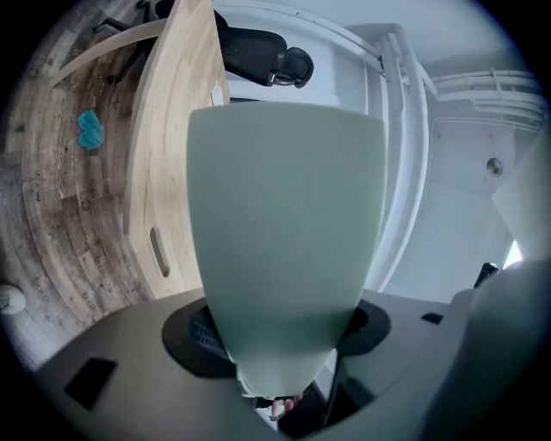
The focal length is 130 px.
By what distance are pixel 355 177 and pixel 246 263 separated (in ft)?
0.181

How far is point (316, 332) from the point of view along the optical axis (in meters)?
0.065

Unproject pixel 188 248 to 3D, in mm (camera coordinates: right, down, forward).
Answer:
(-194, 62, 255)

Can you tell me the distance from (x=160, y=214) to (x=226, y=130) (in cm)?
26.4

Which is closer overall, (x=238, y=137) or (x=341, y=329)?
(x=238, y=137)

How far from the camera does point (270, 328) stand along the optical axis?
0.064 m

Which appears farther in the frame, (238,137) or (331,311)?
(331,311)

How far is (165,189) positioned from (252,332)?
0.282m

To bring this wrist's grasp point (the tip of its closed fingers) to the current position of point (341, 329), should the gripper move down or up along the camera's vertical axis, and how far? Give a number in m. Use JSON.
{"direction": "down", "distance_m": 0.018}

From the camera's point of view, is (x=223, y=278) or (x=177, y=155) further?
(x=177, y=155)

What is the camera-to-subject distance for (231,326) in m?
0.065

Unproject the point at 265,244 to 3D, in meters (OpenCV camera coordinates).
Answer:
(-0.004, 0.009, 0.050)

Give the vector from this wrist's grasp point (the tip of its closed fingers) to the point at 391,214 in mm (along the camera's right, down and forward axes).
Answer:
(902, -105, 713)

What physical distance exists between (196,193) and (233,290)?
47mm

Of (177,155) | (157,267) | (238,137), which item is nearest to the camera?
(238,137)

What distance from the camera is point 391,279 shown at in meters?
1.420

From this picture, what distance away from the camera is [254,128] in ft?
0.127

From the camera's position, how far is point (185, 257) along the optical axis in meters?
0.251

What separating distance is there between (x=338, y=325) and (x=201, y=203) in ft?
0.332

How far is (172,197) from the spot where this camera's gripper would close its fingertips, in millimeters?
265

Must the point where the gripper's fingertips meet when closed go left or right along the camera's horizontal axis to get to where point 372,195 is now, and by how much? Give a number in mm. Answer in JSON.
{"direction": "right", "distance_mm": 31}

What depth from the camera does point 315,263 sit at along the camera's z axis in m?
0.052

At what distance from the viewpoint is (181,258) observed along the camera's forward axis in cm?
24.5

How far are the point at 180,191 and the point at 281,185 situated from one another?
11.20 inches

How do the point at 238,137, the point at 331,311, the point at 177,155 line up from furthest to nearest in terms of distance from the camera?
the point at 177,155 > the point at 331,311 > the point at 238,137

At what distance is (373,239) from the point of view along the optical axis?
0.049 meters

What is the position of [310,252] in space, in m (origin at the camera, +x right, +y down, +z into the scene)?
(0.014, 0.013, 0.050)
